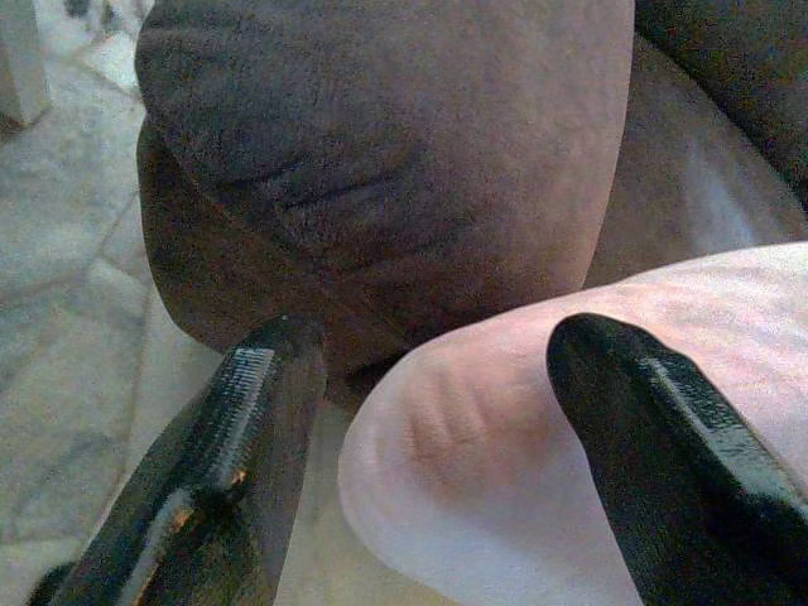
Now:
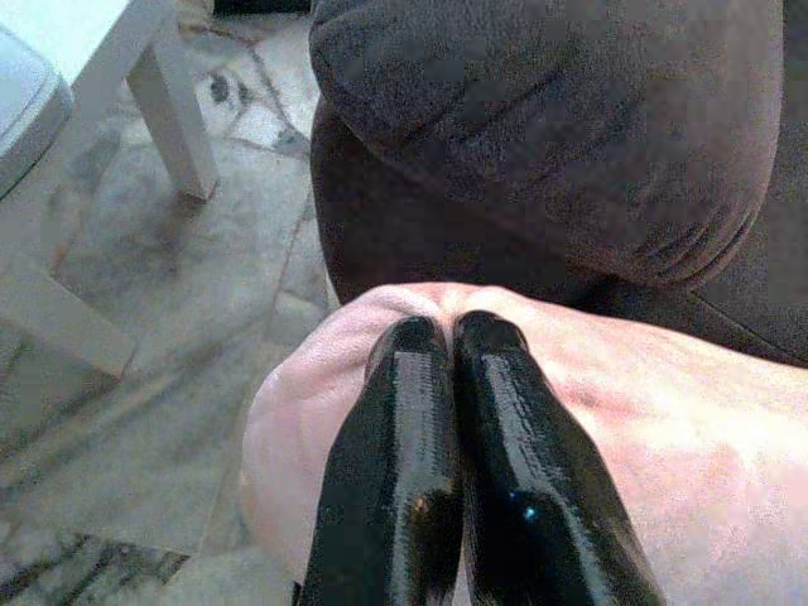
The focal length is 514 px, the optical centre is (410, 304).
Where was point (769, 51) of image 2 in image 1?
[597, 193]
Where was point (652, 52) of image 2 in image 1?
[491, 178]
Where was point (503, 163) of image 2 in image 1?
[326, 241]
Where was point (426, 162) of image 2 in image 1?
[246, 215]
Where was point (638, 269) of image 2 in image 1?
hidden
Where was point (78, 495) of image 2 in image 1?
out of view
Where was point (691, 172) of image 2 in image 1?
[505, 294]
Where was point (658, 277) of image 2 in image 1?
hidden
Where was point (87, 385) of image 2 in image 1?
out of view
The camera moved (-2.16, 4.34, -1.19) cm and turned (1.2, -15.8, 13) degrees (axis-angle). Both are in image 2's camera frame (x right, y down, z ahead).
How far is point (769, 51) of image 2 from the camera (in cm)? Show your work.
Same point in image 1: (597, 193)
Lens distortion: small
Corrected for the turn = (597, 193) rotated by (-1.2, 15.8, -13) degrees = (742, 126)
Parallax in y = 126 - 51 = 75 px
Pixels from centre = 126 - 304 = -178 px
Depth = (focal length × move down - pixels from centre × move ahead) / parallax = (514 × 4.34 - (-178) × (-1.19)) / 75 = (2230.76 - 211.82) / 75 = 2018.94 / 75 = 26.9 cm
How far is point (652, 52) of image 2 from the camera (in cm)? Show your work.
Same point in image 1: (491, 178)
Lens distortion: small
Corrected for the turn = (491, 178) rotated by (-1.2, 15.8, -13) degrees = (612, 147)
Parallax in y = 147 - 52 = 95 px
Pixels from centre = 147 - 304 = -157 px
Depth = (focal length × move down - pixels from centre × move ahead) / parallax = (514 × 4.34 - (-157) × (-1.19)) / 95 = (2230.76 - 186.83) / 95 = 2043.93 / 95 = 21.5 cm
